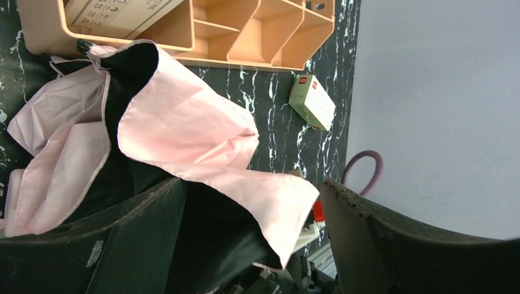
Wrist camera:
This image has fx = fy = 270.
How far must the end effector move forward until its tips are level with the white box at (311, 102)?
Approx. 26.7 cm
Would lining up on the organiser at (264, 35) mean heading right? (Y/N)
Y
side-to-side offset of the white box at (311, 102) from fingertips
9.7 cm to the right
